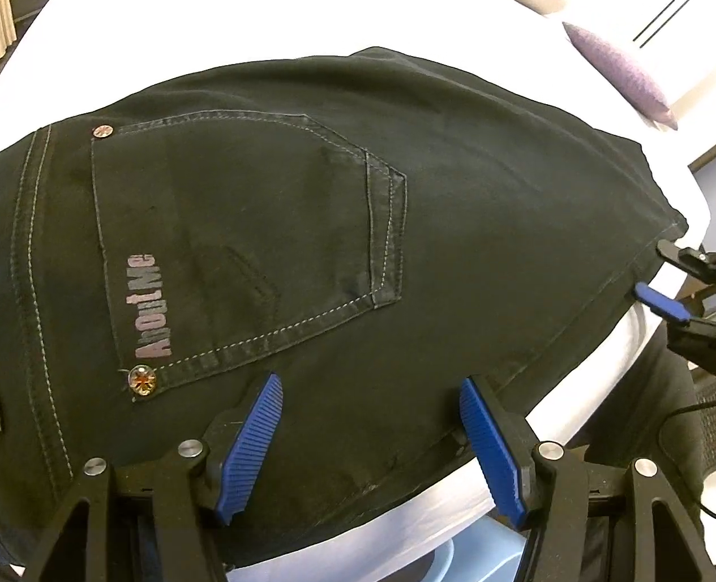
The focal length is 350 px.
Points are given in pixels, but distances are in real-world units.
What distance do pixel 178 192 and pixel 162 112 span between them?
5.8cm

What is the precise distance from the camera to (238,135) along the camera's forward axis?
154 millimetres

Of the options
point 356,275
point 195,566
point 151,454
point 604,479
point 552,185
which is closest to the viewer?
point 195,566

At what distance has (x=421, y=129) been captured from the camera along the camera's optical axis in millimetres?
199

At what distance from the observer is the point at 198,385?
0.373ft

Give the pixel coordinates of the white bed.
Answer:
[268, 12]

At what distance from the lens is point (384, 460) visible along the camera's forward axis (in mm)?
118

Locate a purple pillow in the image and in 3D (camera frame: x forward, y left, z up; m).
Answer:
[617,73], at (0.740, -0.841, 0.722)

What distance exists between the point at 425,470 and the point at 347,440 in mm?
33

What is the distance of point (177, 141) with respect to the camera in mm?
141

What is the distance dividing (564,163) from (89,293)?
1.035ft

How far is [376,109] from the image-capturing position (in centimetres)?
19.5

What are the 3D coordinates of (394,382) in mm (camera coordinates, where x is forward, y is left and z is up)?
(134, -14, -36)

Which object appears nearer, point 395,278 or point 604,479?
point 604,479

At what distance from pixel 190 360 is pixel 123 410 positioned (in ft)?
0.108

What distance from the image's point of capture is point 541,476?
6.7 cm

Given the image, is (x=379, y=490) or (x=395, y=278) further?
(x=395, y=278)

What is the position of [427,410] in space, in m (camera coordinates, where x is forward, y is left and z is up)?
(0.131, -0.027, -0.047)

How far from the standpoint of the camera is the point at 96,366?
0.100m
